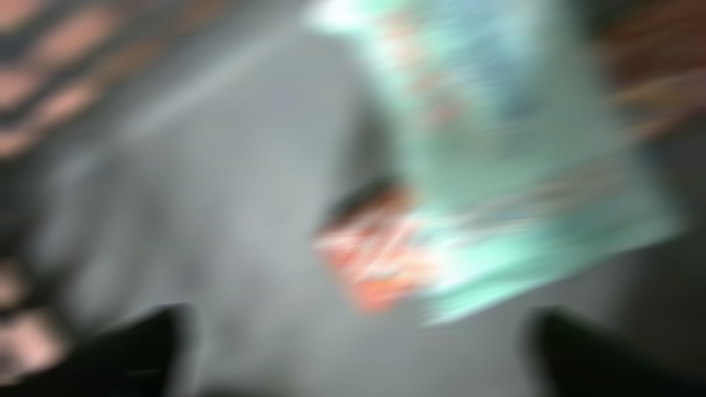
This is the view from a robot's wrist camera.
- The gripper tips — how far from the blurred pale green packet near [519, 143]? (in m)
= 0.077
